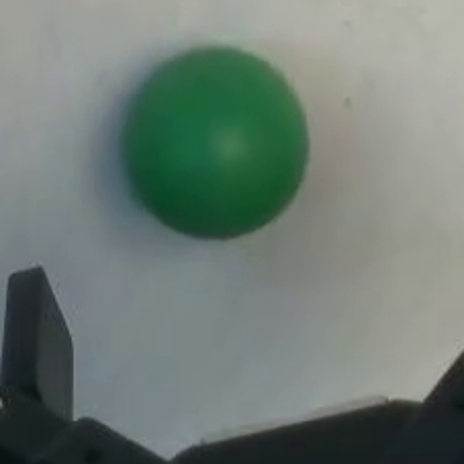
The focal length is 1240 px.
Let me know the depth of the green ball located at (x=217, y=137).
Roughly 27.5 cm from the viewpoint.
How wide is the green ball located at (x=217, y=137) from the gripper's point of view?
Looks like 4.2 cm.
